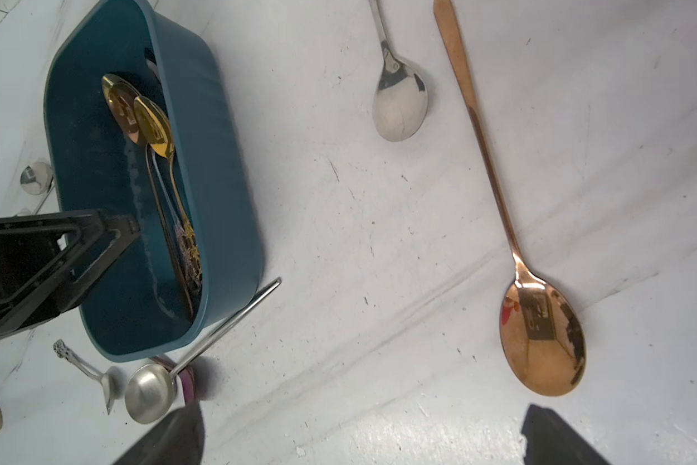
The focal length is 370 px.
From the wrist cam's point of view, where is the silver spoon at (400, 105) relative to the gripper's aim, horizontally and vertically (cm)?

2.2 cm right, 4.3 cm up.

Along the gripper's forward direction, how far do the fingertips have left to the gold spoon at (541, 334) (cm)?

About 7.6 cm.

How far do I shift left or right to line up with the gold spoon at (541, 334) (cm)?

8.6 cm right.

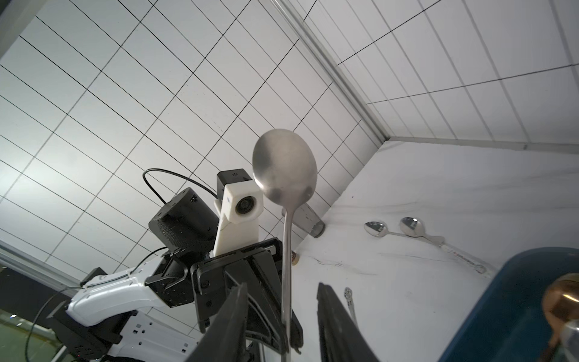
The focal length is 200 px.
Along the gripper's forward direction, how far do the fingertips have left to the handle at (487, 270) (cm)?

About 16.1 cm.

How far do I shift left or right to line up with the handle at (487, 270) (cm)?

31.5 cm right.

